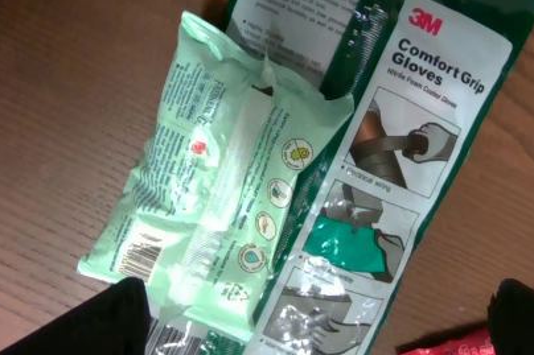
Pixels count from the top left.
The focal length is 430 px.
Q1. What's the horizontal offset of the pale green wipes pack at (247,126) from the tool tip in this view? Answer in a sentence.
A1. That's 0.027m to the left.

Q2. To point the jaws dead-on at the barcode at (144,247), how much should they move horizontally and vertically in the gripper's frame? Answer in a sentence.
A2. The in-plane displacement from the gripper axis to the barcode at (144,247) amounts to 0.074m to the left and 0.047m down.

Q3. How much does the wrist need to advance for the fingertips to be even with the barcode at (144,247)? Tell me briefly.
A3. About 0.078m along the axis.

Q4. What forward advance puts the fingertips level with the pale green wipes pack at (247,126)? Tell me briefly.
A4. Roughly 0.091m.

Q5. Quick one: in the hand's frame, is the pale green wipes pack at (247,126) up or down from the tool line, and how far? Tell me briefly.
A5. A correction of 0.004m up.

